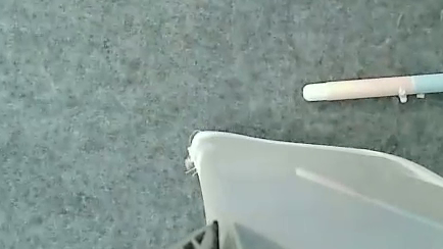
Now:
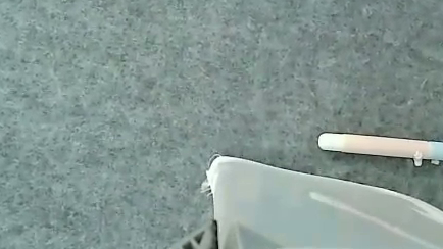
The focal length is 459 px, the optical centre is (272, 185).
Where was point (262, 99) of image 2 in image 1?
[244, 62]
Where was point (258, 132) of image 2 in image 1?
[244, 94]
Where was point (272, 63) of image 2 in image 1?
[248, 25]
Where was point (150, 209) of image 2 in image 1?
[154, 183]
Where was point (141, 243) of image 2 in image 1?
[151, 215]
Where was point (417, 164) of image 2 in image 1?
[403, 101]
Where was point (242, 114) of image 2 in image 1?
[226, 80]
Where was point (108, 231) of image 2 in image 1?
[119, 209]
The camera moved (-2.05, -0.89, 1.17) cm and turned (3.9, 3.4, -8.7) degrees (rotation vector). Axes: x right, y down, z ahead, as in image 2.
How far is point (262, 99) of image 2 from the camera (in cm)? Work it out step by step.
Match in image 1: (244, 62)
Lens distortion: small
With the camera's turn undone = (244, 62) rotated by (-3.9, -3.4, 8.7) degrees = (234, 90)
Disparity in x = 234 - 262 = -28 px
Pixels from centre = 234 - 272 = -38 px
Depth = (focal length × move right - pixels from centre × move ahead) / disparity = (459 × (-2.05) - (-38) × 1.17) / (-28) = (-940.95 - (-44.46)) / (-28) = -896.49 / (-28) = 32.0 cm
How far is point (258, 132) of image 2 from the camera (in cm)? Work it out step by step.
Match in image 1: (244, 94)
Lens distortion: small
With the camera's turn undone = (244, 94) rotated by (-3.9, -3.4, 8.7) degrees = (229, 120)
Disparity in x = 229 - 258 = -29 px
Pixels from centre = 229 - 272 = -43 px
Depth = (focal length × move right - pixels from centre × move ahead) / disparity = (459 × (-2.05) - (-43) × 1.17) / (-29) = (-940.95 - (-50.31)) / (-29) = -890.64 / (-29) = 30.7 cm
